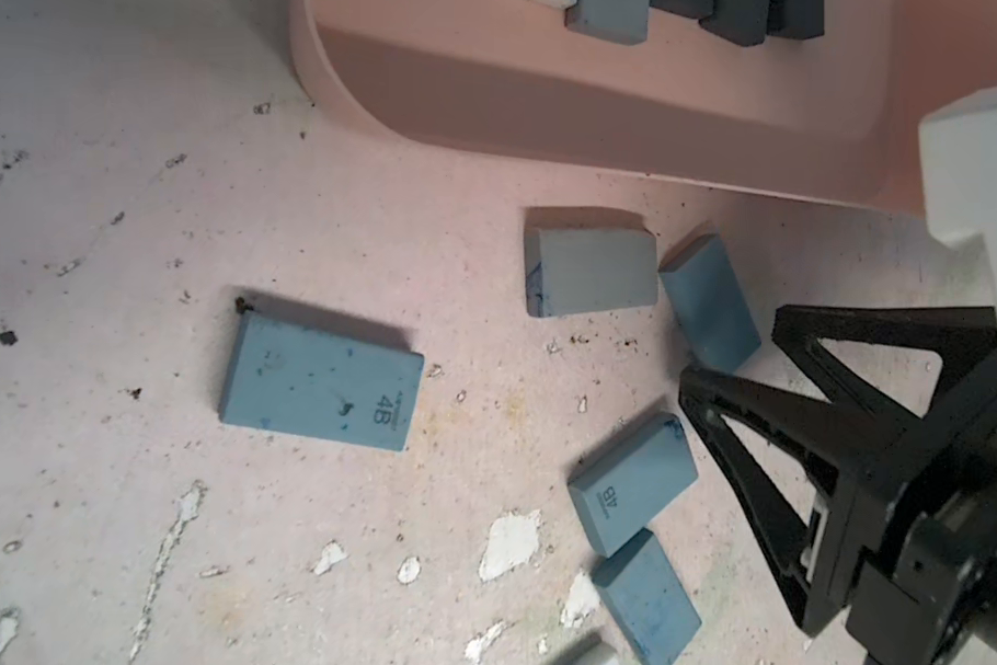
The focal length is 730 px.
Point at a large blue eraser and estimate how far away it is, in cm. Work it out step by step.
Position in the image: (324, 386)
Edges: (230, 365), (413, 411)
Size in pixels = √((413 − 230)² + (411 − 365)²) = 189 px
True size ≈ 4.4 cm
Depth = focal length × true size ÷ size in pixels = 730 × 4.4 ÷ 189 = 17.0 cm
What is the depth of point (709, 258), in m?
0.258
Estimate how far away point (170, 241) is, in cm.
16.7
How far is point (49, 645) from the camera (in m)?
0.158
